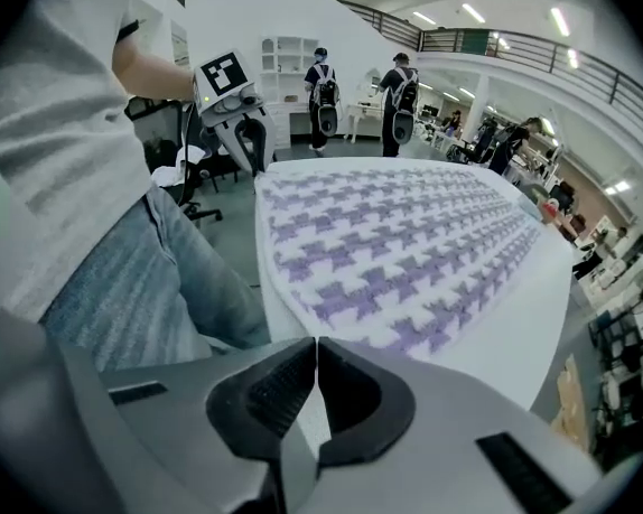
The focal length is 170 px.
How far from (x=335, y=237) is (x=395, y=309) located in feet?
0.33

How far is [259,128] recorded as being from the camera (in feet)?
0.76

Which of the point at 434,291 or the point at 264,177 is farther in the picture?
the point at 264,177

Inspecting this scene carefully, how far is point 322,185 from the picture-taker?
27.4 cm

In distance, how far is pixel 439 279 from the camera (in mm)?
164

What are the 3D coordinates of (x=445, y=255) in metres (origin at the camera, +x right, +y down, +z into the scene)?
(0.153, -0.002, 0.186)

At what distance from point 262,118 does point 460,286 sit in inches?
14.07

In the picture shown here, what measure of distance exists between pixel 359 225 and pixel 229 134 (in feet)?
0.78

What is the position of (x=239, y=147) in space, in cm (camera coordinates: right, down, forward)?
(-12.9, -17.6, 22.8)

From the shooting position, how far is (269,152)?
259mm

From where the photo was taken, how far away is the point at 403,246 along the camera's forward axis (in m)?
0.19

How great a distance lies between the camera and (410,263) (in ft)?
0.57

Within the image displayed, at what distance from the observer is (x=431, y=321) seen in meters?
0.13

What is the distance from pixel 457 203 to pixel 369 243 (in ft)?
0.82

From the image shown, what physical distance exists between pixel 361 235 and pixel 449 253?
0.12 m

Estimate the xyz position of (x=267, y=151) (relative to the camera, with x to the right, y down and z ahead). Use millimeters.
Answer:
(-90, -179, 254)

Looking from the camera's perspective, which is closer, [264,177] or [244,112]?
[244,112]

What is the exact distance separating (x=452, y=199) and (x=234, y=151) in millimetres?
404

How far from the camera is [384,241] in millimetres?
196

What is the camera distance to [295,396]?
85 millimetres
